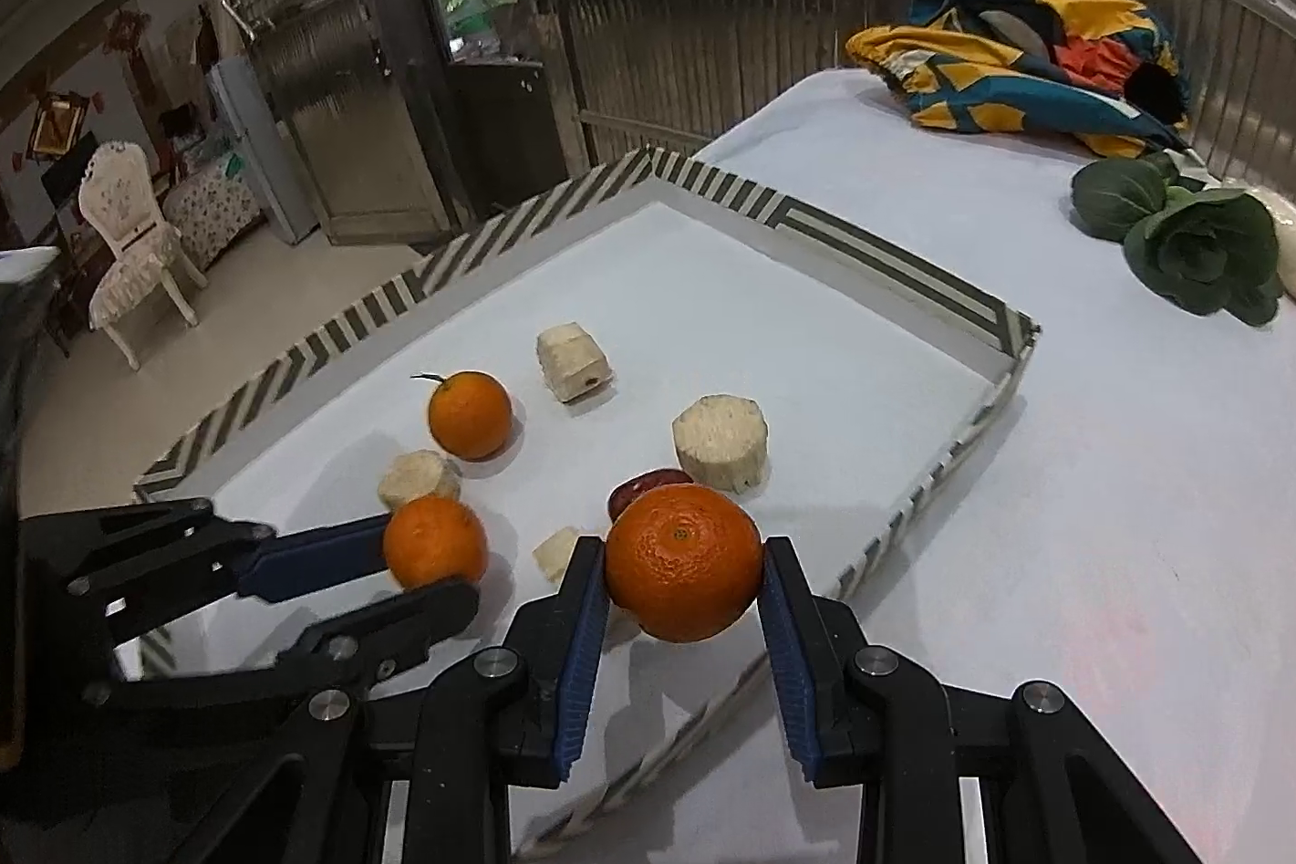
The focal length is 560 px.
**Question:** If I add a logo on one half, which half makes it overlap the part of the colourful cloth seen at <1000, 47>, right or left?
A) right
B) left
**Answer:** A

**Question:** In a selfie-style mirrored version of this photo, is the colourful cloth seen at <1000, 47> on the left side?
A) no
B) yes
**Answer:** B

